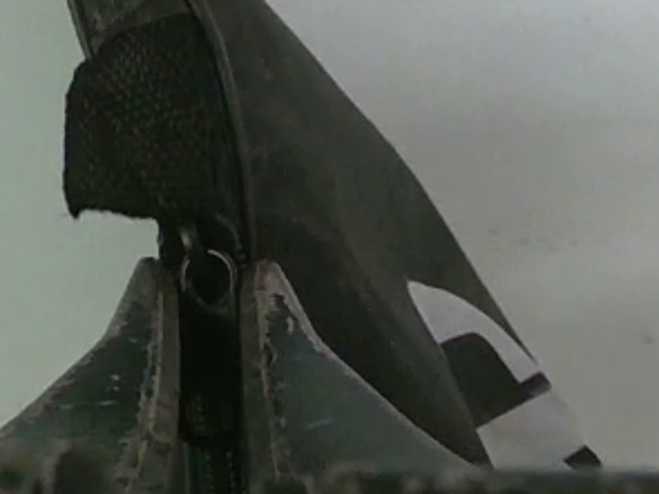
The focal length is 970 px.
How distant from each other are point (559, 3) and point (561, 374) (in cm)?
17.9

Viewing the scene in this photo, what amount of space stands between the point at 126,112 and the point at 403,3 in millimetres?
299

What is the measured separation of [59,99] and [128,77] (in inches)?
7.76

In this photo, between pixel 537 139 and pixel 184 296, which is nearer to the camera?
pixel 184 296

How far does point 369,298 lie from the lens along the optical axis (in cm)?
17.0

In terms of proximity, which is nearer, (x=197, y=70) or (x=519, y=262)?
(x=197, y=70)

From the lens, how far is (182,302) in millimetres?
124

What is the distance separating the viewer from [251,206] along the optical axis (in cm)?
13.7

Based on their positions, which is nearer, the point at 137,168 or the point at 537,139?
the point at 137,168

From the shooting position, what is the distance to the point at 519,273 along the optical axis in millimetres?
401

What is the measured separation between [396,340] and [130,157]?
0.064 m

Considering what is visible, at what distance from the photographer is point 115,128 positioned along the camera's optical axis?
0.130m

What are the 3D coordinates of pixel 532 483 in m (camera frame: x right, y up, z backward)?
(0.007, -0.008, -0.036)

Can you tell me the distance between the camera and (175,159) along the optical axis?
0.432ft

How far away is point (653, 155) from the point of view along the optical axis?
465 mm

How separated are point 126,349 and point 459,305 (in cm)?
12.8

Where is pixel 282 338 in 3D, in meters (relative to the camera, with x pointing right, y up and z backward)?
(-0.006, -0.010, -0.109)

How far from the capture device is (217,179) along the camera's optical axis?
13.4 cm

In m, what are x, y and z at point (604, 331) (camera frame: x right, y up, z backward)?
(0.111, -0.034, -0.416)

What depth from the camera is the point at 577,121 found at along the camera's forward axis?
44.6 centimetres

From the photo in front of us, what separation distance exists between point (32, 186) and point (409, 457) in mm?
248
